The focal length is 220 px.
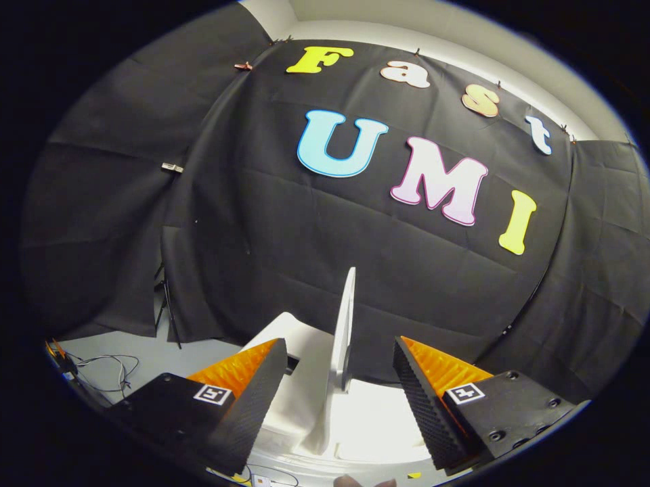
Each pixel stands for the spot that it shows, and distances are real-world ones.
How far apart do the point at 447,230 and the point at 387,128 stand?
53.8 cm

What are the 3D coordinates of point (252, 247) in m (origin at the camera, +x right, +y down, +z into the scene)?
(-0.316, 0.021, 0.919)

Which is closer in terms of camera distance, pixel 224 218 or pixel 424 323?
pixel 424 323

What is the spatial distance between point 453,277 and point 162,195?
1.43 meters

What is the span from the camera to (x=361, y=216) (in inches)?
32.04

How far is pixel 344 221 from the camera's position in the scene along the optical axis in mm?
829

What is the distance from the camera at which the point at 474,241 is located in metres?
0.73

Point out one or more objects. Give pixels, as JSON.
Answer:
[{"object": "toilet lid", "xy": [344, 325]}]

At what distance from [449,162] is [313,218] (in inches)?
24.12

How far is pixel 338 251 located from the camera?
2.795ft

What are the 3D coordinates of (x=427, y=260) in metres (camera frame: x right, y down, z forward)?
(0.399, 0.074, 0.784)

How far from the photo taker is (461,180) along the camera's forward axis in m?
0.71

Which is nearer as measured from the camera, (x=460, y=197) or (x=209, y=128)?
(x=460, y=197)

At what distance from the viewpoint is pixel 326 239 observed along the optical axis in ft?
2.80

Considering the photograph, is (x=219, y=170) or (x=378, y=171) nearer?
(x=378, y=171)

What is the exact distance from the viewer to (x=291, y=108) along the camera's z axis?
2.604 ft

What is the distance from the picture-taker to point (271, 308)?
0.96 meters

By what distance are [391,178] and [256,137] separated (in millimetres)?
626
